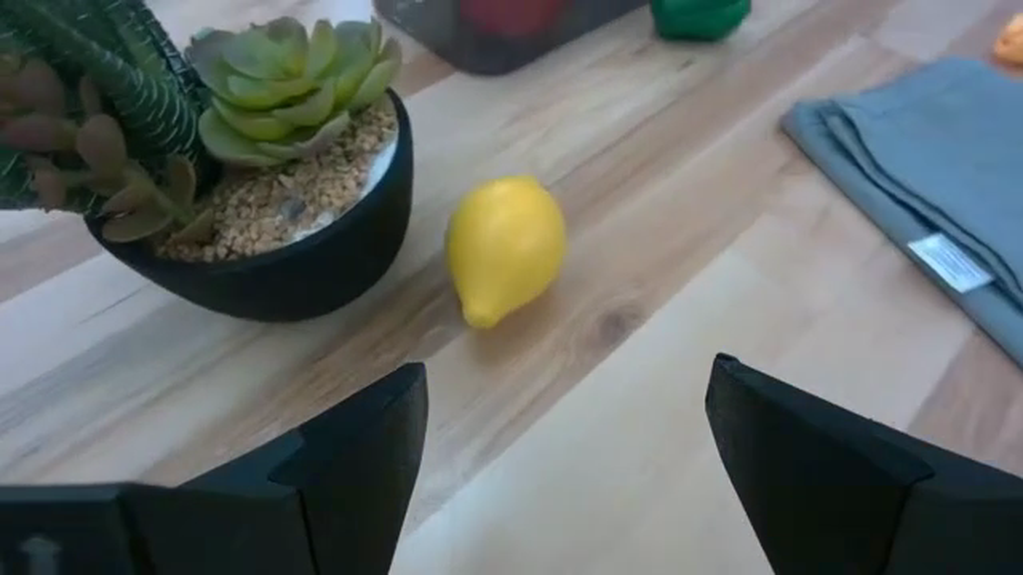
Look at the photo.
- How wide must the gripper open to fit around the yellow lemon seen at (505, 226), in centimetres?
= 4.2
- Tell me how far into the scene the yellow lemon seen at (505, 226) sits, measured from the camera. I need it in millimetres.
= 174
